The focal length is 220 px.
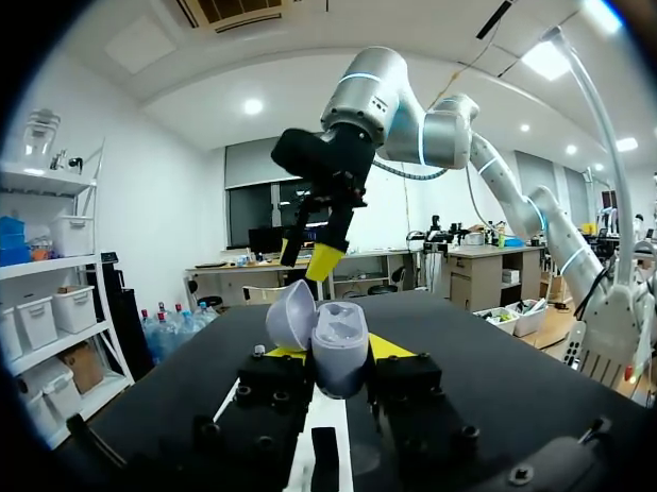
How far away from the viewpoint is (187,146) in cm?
232.2

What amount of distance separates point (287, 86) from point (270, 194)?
1588mm

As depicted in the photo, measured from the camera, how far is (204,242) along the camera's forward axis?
110.19 inches

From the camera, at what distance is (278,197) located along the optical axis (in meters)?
3.038

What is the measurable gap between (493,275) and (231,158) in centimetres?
359.8

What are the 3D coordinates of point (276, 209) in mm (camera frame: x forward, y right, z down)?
(3042, -720, -504)

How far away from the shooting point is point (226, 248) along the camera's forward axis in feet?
9.736

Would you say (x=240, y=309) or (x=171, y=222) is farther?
(x=171, y=222)

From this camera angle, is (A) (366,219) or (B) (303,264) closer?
(B) (303,264)

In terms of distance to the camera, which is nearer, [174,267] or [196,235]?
[174,267]

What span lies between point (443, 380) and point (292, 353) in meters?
0.261

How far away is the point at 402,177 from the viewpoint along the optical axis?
2867 millimetres

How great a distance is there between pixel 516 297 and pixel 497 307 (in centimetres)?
33.1

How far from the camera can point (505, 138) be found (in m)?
2.422

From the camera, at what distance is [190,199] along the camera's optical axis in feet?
8.181

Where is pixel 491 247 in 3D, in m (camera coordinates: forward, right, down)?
(1.887, 1.697, 0.001)

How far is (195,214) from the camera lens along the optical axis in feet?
8.522

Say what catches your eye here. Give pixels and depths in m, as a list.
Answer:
- case [337, 352]: 0.085 m
